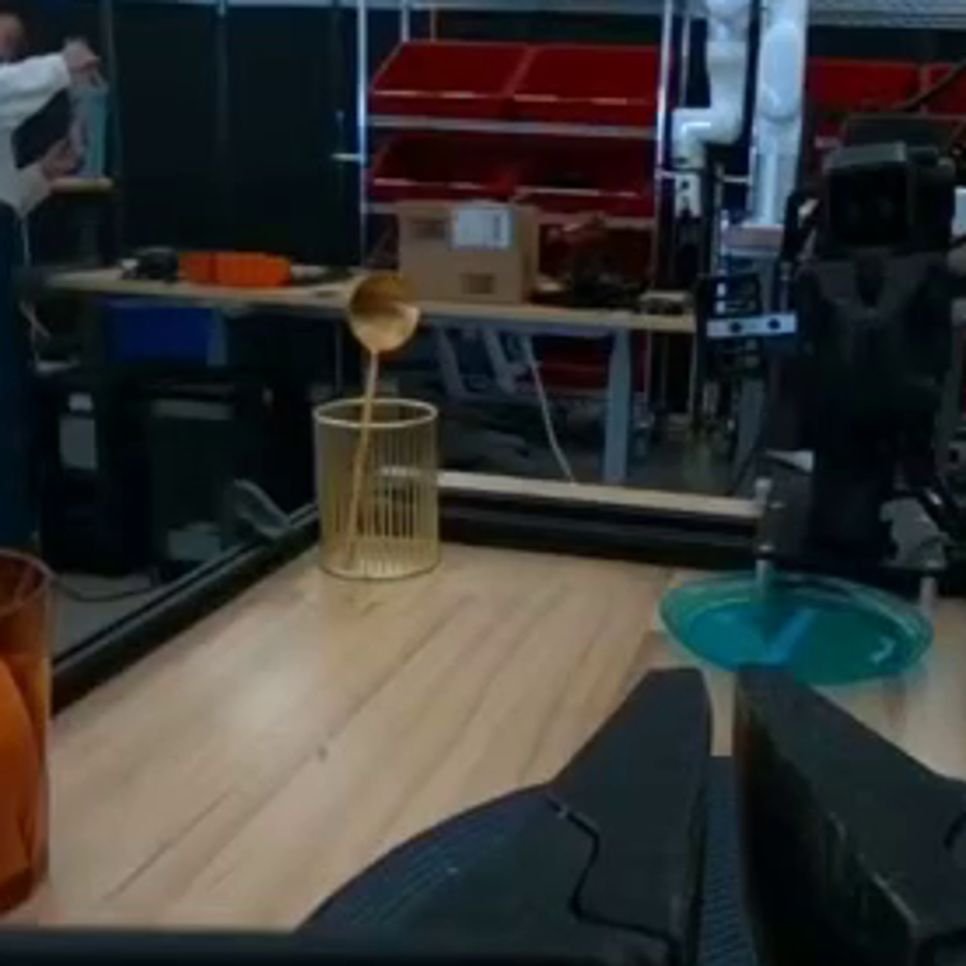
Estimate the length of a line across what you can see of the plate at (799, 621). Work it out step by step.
Real size ≈ 15.9 cm
Edge pixels: (659, 604), (929, 647)
Size in pixels = √((929 - 659)² + (647 - 604)²) = 273 px
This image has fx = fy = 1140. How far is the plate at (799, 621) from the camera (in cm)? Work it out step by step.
Depth = focal length · real size / size in pixels = 1140 · 15.9 / 273 = 66.4 cm
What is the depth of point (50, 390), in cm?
297.4
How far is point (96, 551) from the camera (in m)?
3.026
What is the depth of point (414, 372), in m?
3.940
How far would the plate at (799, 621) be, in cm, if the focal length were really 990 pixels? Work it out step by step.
Depth = focal length · real size / size in pixels = 990 · 15.9 / 273 = 57.7 cm
